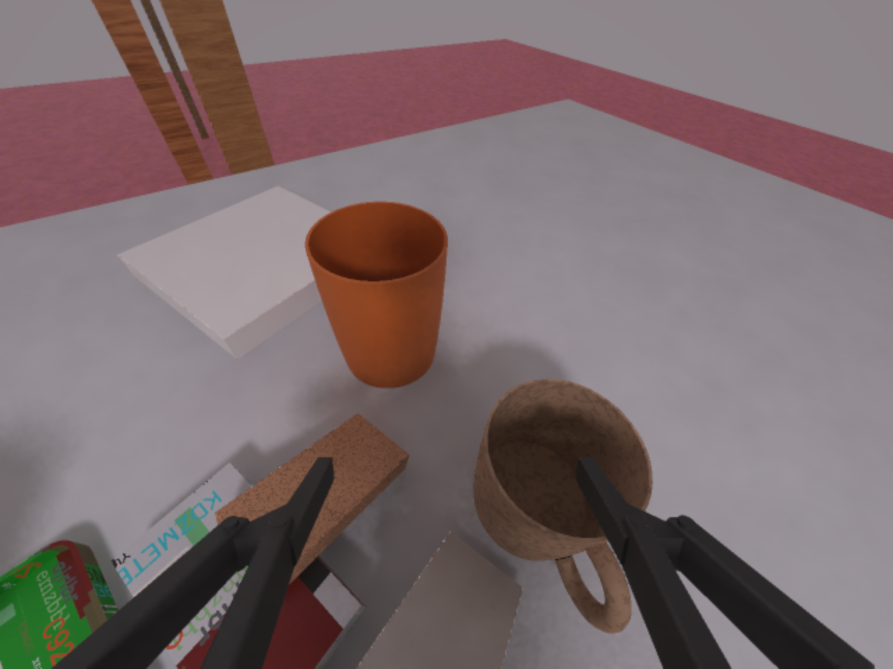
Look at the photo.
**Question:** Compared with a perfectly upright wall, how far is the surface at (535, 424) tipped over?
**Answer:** 3 deg

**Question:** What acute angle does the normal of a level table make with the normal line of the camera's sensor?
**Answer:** 41 deg

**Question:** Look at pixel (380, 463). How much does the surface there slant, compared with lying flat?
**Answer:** 18 deg

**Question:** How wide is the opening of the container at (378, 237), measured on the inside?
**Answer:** 0.081 m

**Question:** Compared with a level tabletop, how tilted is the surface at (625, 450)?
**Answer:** 89 deg

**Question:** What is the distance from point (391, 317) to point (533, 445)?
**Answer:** 0.134 m

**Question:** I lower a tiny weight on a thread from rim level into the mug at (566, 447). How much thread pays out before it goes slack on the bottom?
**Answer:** 0.073 m

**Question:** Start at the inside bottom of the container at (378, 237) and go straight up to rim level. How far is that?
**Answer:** 0.108 m

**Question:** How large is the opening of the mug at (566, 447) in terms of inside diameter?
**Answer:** 0.076 m

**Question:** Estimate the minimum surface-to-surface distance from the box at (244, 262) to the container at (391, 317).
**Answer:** 0.051 m

